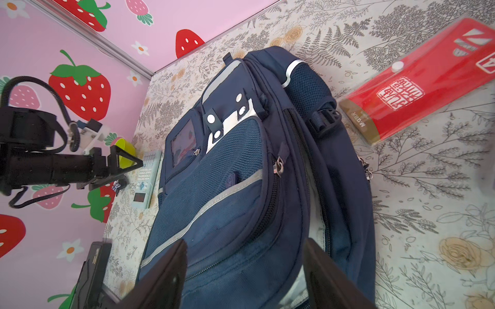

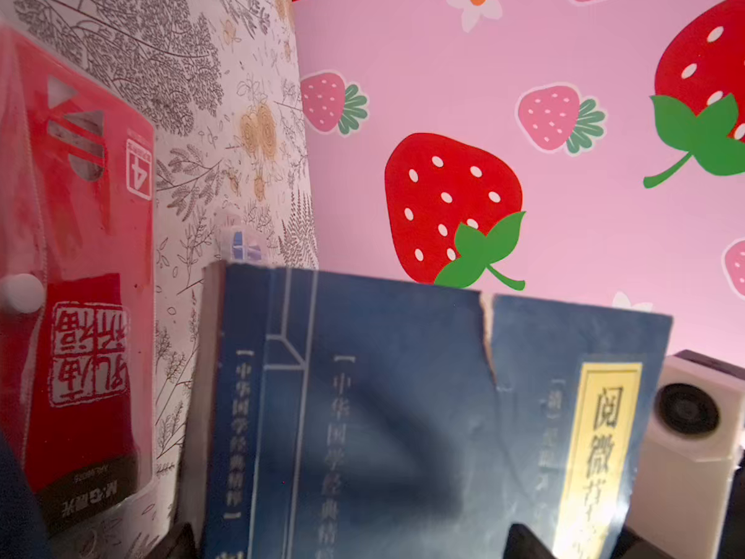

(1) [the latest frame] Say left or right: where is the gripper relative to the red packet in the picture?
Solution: right
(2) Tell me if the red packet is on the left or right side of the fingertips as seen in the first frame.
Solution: right
